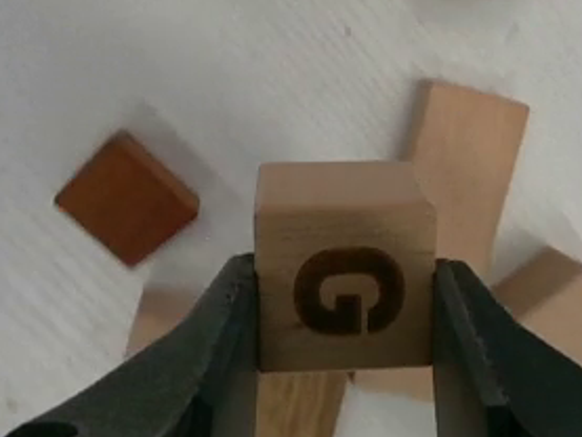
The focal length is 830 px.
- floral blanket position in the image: no floral blanket in this image
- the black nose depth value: no black nose in this image
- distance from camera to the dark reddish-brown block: 0.196 m
